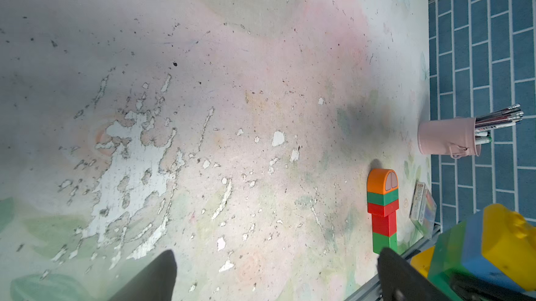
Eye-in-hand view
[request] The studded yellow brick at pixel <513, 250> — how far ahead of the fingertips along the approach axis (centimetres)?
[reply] 4.2
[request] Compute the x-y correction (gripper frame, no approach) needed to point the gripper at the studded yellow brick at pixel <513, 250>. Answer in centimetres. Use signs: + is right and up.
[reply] (18.4, -5.8)
